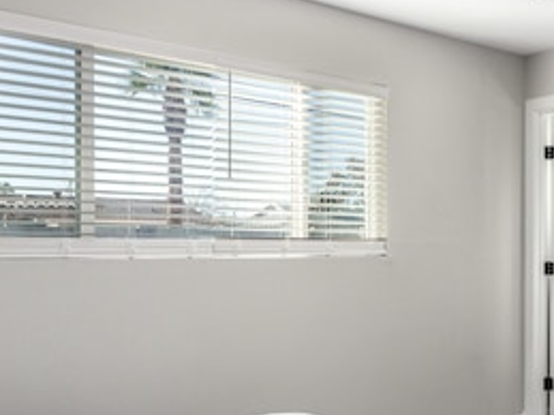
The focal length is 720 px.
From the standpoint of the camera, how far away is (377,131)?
3.95 metres

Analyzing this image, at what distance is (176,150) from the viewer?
3.39 m

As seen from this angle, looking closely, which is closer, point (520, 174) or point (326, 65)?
point (326, 65)

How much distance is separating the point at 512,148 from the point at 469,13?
42.6 inches

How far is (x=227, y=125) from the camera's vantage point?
3521mm

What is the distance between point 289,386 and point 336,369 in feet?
0.94

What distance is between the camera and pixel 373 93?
3913 millimetres

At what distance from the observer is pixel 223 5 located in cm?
350

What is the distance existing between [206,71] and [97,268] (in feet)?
3.35

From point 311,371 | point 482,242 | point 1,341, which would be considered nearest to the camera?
point 1,341

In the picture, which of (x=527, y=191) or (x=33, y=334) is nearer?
(x=33, y=334)

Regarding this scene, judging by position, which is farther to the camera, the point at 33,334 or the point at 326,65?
the point at 326,65

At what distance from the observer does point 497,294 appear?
436 centimetres

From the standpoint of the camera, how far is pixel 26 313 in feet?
9.93

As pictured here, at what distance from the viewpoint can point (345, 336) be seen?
3.76 metres

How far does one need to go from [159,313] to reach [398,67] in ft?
6.15

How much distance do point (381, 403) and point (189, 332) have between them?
3.90 feet

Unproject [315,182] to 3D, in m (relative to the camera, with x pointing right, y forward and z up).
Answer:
(0.21, 3.77, 0.13)

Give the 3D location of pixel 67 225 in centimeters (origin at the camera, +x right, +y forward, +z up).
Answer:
(-82, 316, -8)

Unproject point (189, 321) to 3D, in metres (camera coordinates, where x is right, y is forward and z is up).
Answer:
(-0.37, 3.35, -0.51)

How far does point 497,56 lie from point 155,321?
2649 millimetres

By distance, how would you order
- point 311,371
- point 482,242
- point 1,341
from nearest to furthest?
point 1,341 < point 311,371 < point 482,242

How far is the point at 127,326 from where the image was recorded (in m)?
3.22
